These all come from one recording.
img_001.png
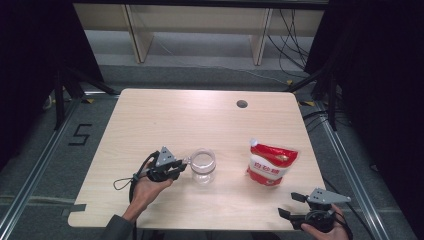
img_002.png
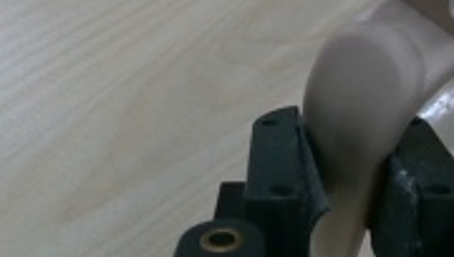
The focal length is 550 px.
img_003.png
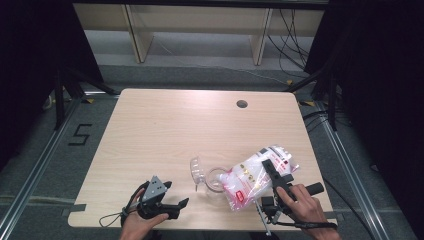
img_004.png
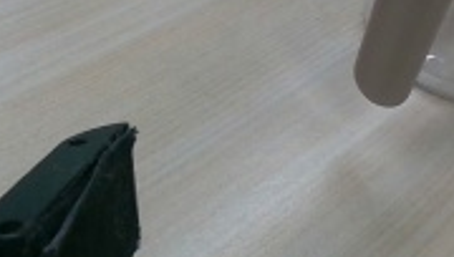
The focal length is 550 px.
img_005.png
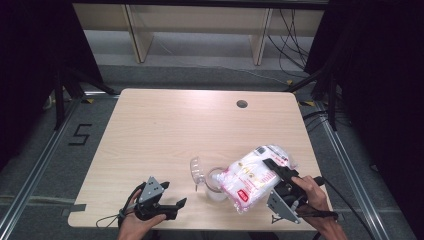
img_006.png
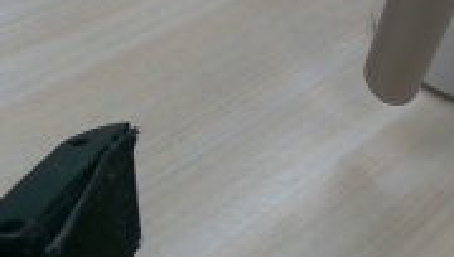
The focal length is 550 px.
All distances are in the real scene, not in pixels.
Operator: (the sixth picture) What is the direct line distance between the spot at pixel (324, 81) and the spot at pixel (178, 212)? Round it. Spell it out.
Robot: Seven centimetres.
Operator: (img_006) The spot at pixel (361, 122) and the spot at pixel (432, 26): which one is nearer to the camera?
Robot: The spot at pixel (432, 26).
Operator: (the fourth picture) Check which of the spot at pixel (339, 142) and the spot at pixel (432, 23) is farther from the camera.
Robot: The spot at pixel (339, 142).
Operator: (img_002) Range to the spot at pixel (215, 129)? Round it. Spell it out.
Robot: Eighteen centimetres.
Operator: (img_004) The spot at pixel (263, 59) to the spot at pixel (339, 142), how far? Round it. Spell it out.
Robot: Four centimetres.
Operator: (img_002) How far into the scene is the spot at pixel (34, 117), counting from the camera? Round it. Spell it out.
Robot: Nineteen centimetres.
